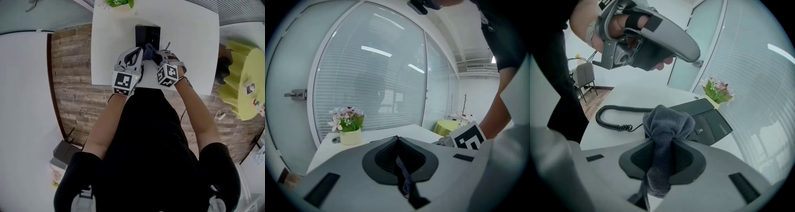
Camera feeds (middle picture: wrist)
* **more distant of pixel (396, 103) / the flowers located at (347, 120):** pixel (396, 103)
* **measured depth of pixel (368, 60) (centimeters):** 39
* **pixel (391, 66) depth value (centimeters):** 49
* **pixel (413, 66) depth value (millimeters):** 608
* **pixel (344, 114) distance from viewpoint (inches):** 10
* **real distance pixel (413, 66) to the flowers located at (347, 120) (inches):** 29
